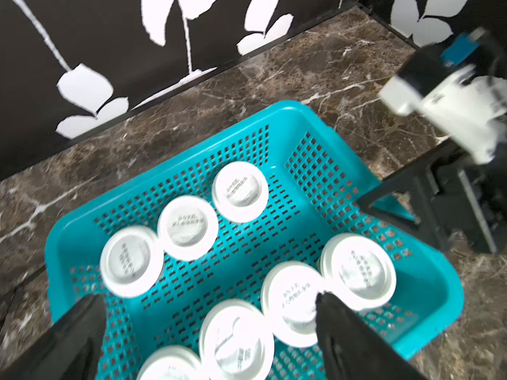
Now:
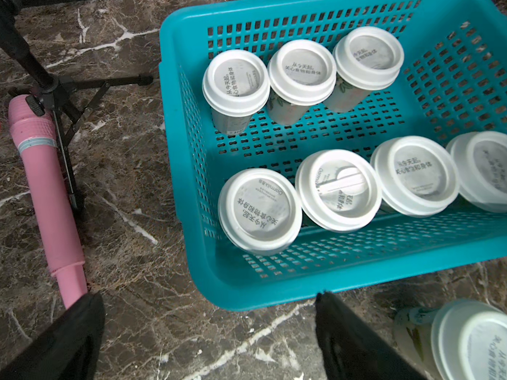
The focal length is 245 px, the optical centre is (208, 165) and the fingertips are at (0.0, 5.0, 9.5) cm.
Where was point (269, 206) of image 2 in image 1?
out of view
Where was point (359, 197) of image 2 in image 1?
[255, 348]
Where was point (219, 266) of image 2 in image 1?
out of view
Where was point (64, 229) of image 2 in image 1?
out of view
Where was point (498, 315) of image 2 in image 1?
out of view
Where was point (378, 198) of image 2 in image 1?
[268, 347]
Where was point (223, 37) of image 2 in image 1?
[111, 217]
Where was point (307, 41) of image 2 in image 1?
[182, 197]
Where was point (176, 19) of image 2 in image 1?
[59, 229]
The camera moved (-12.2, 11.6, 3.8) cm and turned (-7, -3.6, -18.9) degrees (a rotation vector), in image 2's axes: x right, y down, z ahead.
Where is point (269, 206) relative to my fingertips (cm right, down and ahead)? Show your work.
Match in image 1: out of view, so can't triangulate
Estimated depth ≈ 20.8 cm
Right of the camera ≈ 5.1 cm
Down from the camera ≈ 3.3 cm
From the fingertips = (right, down, depth) - fingertips = (5.1, 3.3, 20.8) - (0.0, 5.0, 9.5) = (5.1, -1.7, 11.3) cm
If I closed now, would that point be between the fingertips? no
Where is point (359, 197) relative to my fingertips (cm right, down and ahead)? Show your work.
Match in image 1: (255, 348)
Lens distortion: small
Corrected for the turn = (255, 348) rotated by (7, 3.6, 18.9) degrees = (213, 314)
Parallax in x = 213 - 359 = -146 px
Pixels from centre = 213 - 208 = 5 px
Depth = (focal length × move right - pixels from centre × move ahead) / parallax = (245 × (-12.2) - 5 × 3.8) / (-146) = (-2989 - 19) / (-146) = -3008 / (-146) = 20.6 cm
Right of the camera = (x - centre x) × depth / focal length = (359 - 208) × 20.6 / 245 = 12.7 cm
Down from the camera = (y - centre y) × depth / focal length = (197 - 165) × 20.6 / 245 = 2.7 cm
From the fingertips = (right, down, depth) - fingertips = (12.7, 2.7, 20.6) - (0.0, 5.0, 9.5) = (12.7, -2.3, 11.1) cm
If I closed now, would that point be between the fingertips? no
